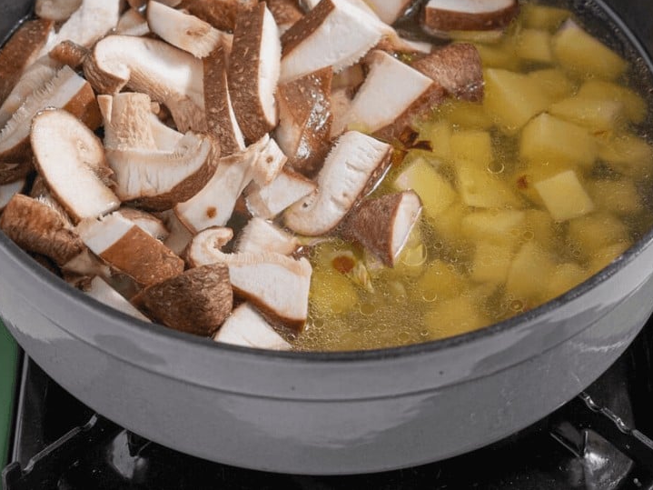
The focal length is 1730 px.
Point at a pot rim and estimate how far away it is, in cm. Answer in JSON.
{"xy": [363, 355], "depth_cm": 47.3}
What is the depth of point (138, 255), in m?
0.54
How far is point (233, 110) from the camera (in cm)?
58.6
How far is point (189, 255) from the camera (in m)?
0.55
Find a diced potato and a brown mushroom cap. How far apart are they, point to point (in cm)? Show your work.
Diced potato: at (557, 141), depth: about 59.3 cm
Brown mushroom cap: at (255, 72), depth: about 58.3 cm
Offset across the image: about 10.6 cm
Depth offset = 59.3 - 58.3 = 1.0 cm
Total distance = sqrt(offset across the image^2 + depth offset^2) = sqrt(10.6^2 + 1.0^2) = 10.6 cm
